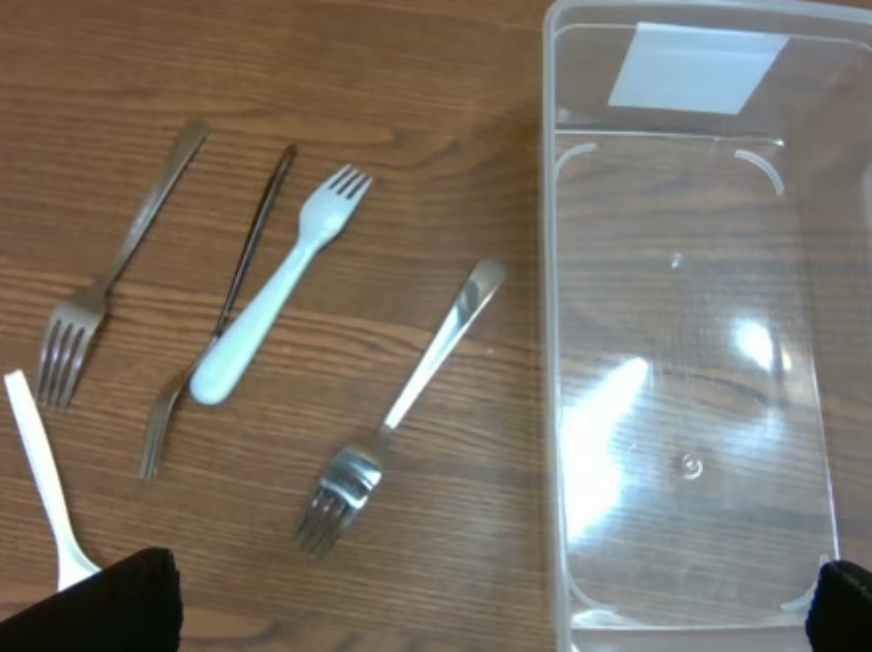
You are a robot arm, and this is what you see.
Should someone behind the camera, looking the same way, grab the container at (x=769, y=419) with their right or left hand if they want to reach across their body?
Left.
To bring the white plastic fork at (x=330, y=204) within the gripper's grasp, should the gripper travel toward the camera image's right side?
No.
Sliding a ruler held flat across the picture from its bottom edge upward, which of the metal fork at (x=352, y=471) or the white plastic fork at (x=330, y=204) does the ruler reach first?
The metal fork.
